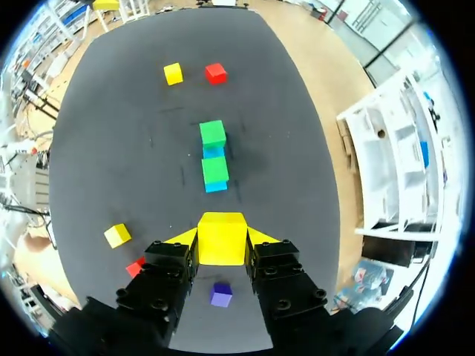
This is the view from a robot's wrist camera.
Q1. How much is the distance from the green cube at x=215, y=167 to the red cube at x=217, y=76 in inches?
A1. Best guess: 7.2 inches.

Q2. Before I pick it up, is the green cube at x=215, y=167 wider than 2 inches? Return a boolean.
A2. False

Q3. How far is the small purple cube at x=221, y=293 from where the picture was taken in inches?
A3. The depth is 7.7 inches.

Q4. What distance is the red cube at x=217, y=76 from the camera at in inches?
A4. Looks like 9.9 inches.

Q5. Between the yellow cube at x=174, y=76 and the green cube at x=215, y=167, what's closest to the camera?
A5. The green cube is closest.

